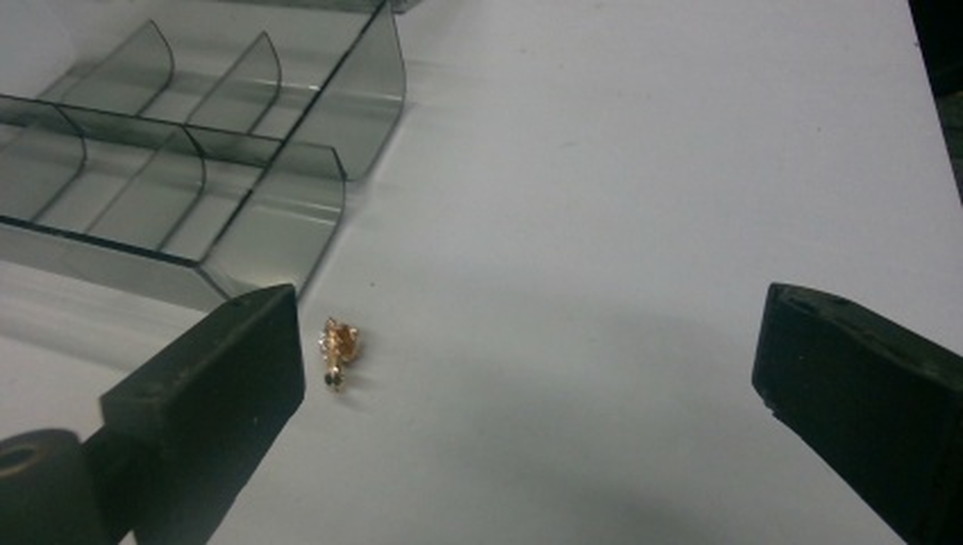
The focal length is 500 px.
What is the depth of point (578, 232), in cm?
17.0
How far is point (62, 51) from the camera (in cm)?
23.8
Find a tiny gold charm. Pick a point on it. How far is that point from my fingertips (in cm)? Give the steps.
Where the fingertips would meet: at (519, 300), depth ≈ 11.2 cm
Tiny gold charm: at (339, 341), depth ≈ 14.6 cm
Forward = object depth − fingertip depth = 14.6 − 11.2 = 3.4 cm
Right of the fingertips ≈ -5.0 cm
Down from the fingertips ≈ 1.4 cm
Straight-line distance = √(forward² + right² + down²) = √(3.4² + (-5.0)² + 1.4²) = 6.2 cm
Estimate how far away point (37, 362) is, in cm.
15.7
